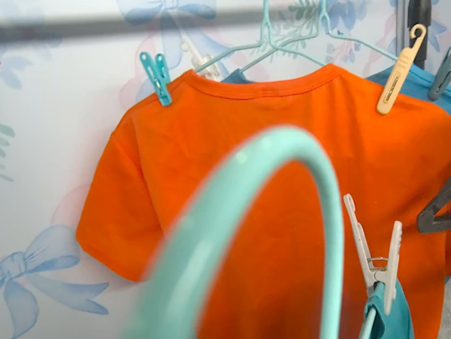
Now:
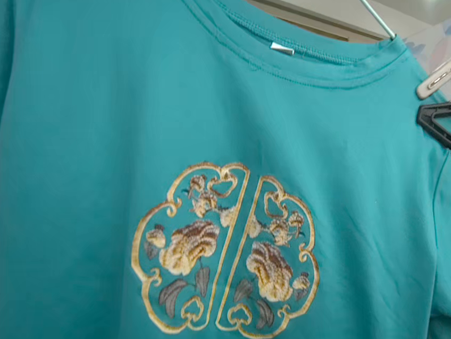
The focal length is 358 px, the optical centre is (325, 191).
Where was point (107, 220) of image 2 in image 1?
moved
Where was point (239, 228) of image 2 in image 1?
moved
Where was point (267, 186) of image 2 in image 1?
moved
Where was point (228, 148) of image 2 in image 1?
moved
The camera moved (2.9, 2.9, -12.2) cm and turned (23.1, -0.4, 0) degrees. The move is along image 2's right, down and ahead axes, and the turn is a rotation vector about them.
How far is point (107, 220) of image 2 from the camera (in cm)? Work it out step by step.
In image 1: it moved, so can't triangulate
Depth by eye: about 25.7 cm
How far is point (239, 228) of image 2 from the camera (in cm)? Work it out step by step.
In image 1: it moved, so can't triangulate
Depth by eye: about 29.9 cm
